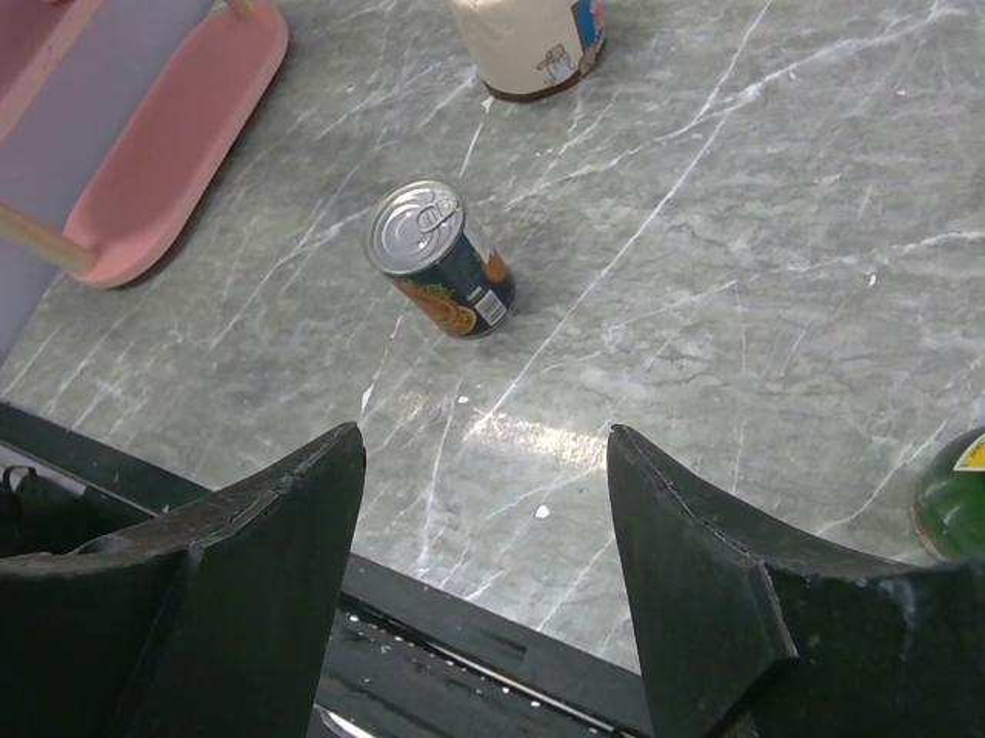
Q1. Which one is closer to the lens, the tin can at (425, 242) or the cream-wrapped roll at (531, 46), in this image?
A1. tin can

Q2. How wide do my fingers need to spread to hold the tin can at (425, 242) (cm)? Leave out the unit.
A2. 6.7

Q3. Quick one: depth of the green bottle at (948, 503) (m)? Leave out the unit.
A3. 0.279

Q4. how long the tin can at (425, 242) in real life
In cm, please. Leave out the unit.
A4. 12.4

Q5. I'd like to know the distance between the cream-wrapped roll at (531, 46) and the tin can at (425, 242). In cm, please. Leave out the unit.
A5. 22.1

